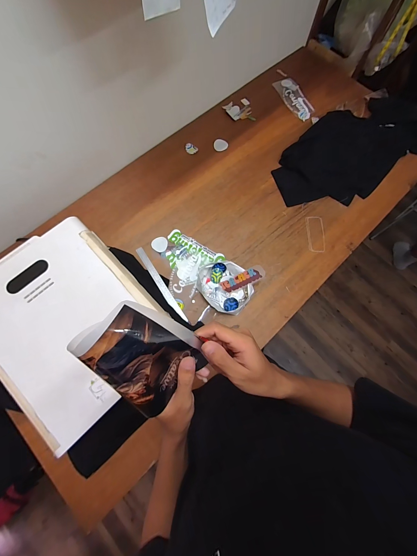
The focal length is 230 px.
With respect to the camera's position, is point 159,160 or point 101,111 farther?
point 159,160

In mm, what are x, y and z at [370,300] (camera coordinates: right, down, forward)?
(1214, 167, 1702)

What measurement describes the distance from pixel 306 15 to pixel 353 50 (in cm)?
28.9

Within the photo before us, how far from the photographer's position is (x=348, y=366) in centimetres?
152.4

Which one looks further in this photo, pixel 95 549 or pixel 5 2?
pixel 95 549

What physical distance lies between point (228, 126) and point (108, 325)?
111.9 centimetres

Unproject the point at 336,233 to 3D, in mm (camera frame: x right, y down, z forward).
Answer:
(512, -179, 909)

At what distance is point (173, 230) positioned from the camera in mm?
881

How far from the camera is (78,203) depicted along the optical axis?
93.7 centimetres

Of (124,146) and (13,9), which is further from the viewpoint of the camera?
(124,146)

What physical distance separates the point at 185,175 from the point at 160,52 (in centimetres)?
38.1

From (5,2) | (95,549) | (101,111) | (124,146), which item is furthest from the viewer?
(95,549)

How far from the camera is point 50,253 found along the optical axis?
660mm

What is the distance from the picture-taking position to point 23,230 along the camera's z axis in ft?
2.932

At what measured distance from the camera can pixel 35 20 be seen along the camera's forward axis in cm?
57.0

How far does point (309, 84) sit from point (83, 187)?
1194 mm

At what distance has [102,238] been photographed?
2.853ft

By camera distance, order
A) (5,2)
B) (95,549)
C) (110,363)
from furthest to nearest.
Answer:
1. (95,549)
2. (5,2)
3. (110,363)

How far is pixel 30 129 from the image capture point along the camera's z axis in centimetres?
70.8

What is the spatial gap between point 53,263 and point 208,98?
948mm

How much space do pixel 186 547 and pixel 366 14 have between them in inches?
69.01

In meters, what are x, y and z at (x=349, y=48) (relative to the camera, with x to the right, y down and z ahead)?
(0.679, -1.108, 1.097)

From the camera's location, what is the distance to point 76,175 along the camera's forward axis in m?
0.882
